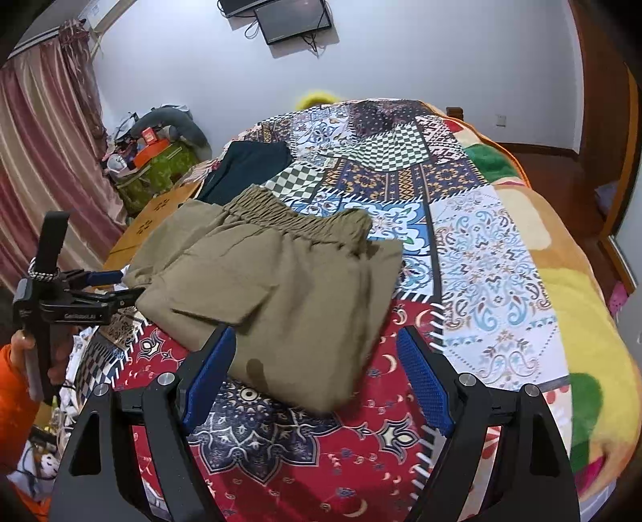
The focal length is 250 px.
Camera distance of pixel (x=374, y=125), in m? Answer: The depth is 0.599 m.
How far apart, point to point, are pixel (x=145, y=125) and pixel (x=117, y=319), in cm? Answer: The distance is about 176.2 cm.
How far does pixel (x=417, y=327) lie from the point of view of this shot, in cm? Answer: Somewhere near 19.4 cm.
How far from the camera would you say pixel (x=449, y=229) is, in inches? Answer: Roughly 10.4 in from the viewpoint.
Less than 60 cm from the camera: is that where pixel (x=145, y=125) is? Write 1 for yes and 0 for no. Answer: 0
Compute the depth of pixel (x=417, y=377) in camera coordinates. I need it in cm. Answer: I'd say 8.6 cm.
